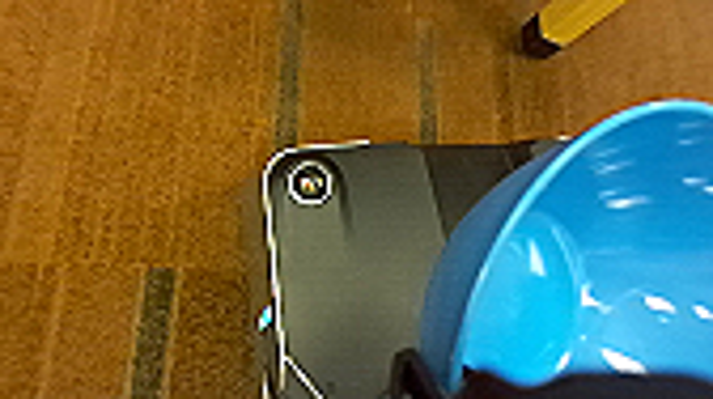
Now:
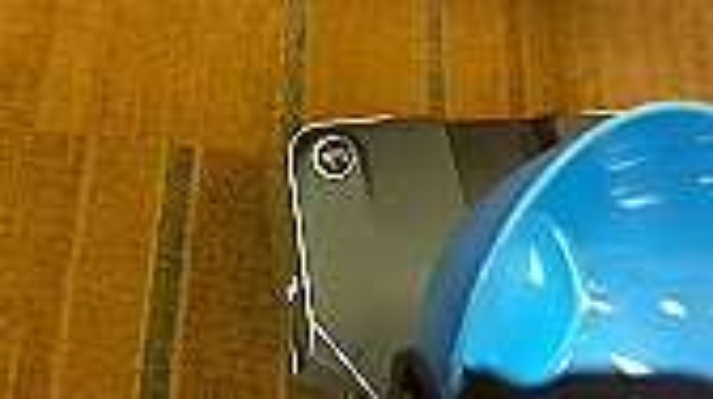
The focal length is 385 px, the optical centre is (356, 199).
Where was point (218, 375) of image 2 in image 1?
out of view
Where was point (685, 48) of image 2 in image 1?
[668, 92]
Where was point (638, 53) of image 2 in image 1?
[624, 95]
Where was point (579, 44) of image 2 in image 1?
[566, 85]
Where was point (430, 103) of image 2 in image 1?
[420, 139]
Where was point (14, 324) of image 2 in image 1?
out of view
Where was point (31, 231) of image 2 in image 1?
out of view
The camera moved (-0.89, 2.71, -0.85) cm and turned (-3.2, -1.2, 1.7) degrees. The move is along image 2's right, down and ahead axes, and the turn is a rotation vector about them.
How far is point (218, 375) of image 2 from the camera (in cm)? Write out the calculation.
In image 1: out of view, so can't triangulate
Estimated depth ~ 68.3 cm
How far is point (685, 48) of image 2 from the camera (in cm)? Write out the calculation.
In image 1: (668, 92)
Lens distortion: small
Without the rotation = (668, 92) rotated by (3.2, 1.2, -1.7) degrees = (684, 57)
Disparity in y = 57 - 48 = 9 px, too small to triangulate
Estimated depth ~ 118.6 cm
